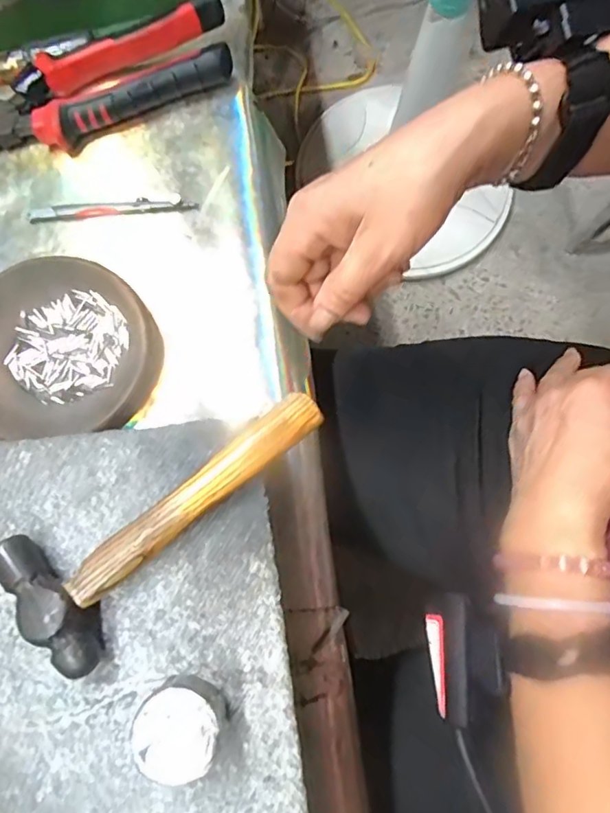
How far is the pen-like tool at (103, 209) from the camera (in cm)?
35.3
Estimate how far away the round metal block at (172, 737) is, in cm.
22.2
